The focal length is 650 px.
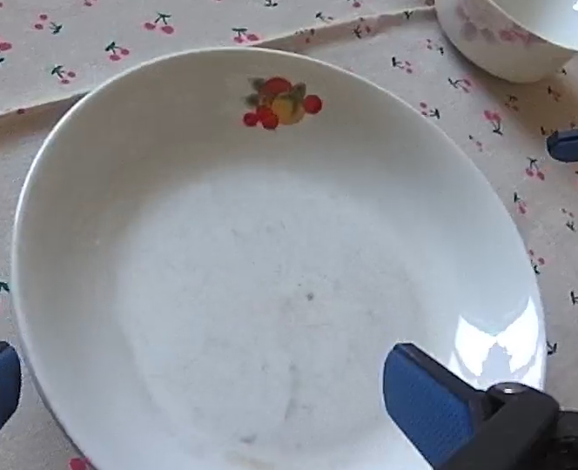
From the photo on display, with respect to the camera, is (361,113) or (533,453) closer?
(533,453)

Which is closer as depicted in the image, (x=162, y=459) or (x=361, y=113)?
(x=162, y=459)

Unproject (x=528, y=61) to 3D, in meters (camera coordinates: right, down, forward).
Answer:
(0.137, -0.095, 0.339)

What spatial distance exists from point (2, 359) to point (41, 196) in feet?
0.215

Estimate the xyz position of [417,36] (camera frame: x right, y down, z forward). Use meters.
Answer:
(0.078, -0.115, 0.365)

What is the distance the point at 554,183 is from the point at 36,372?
11.42 inches

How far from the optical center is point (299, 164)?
0.257 meters

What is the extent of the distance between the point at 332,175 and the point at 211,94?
2.35 inches

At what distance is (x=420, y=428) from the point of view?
133 millimetres

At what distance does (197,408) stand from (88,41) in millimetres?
174

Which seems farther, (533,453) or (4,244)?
(4,244)

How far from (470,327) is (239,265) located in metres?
0.090

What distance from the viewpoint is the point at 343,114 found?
0.836 feet

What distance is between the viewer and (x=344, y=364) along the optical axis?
223 millimetres

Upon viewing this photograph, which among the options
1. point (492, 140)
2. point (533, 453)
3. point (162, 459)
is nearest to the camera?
point (533, 453)

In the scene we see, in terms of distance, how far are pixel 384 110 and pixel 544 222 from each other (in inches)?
4.83

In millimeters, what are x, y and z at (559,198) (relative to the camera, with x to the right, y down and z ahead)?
(149, -18, 335)

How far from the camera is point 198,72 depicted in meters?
0.228

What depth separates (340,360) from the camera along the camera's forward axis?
0.736ft

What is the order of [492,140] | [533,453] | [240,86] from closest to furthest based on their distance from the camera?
[533,453]
[240,86]
[492,140]

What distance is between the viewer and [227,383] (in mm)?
205

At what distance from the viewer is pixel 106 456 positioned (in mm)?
151

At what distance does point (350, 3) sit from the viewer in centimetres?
36.0
